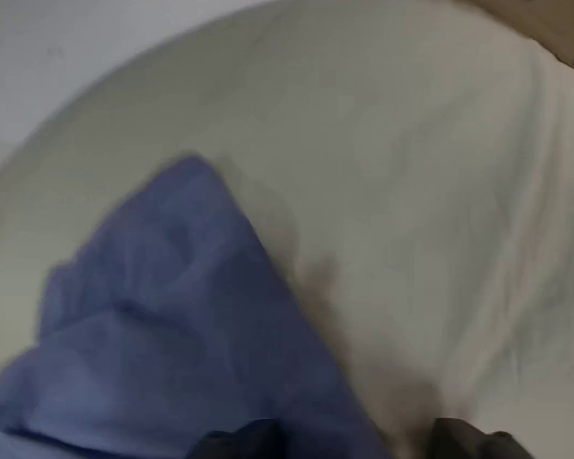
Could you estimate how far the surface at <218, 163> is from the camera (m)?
0.185
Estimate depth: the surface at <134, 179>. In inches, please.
8.4
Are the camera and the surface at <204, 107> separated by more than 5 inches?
Yes.
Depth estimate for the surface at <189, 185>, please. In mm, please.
183
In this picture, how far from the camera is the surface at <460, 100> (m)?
0.165
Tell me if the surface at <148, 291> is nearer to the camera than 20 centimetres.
Yes.
